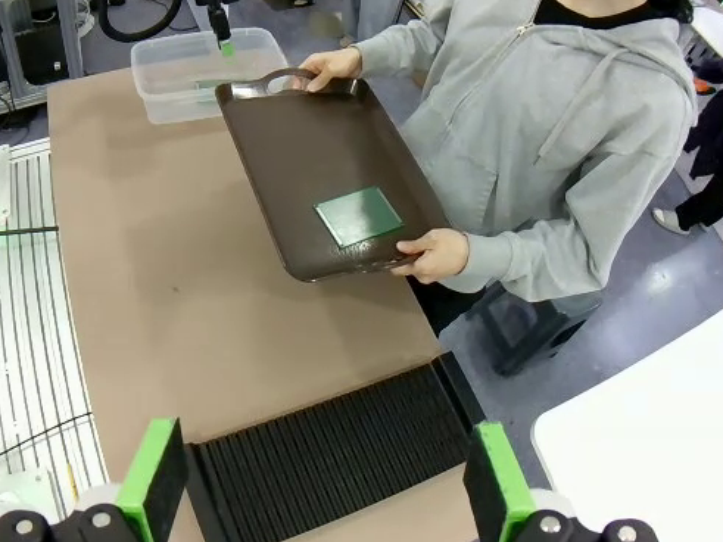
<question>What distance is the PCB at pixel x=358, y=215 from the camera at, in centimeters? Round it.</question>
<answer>Approximately 80 centimeters</answer>
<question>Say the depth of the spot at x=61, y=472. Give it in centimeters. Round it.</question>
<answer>Approximately 77 centimeters</answer>
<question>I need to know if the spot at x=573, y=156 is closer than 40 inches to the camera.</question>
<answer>Yes</answer>
